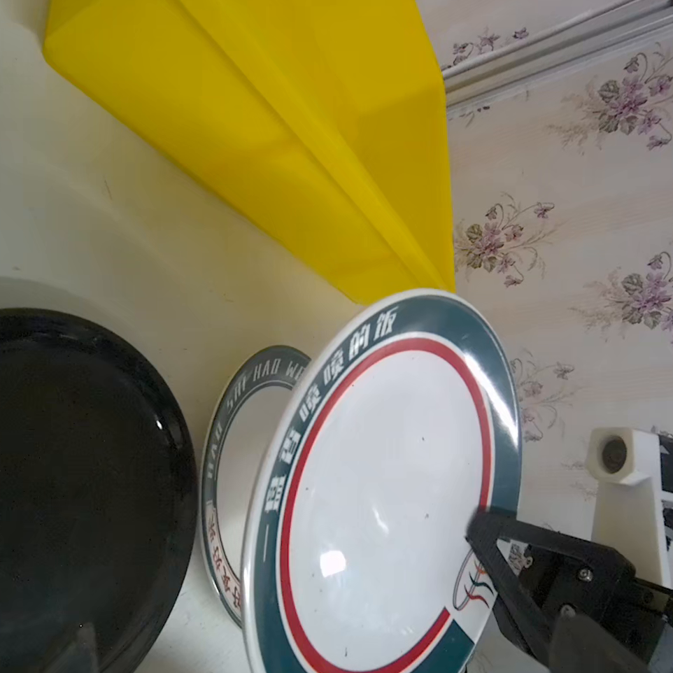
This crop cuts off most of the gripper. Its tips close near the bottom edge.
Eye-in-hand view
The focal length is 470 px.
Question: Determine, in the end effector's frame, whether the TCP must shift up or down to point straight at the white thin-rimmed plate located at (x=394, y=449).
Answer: Down

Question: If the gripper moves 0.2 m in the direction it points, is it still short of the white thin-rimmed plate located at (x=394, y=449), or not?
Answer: No

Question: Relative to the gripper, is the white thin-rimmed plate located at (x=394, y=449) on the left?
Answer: No

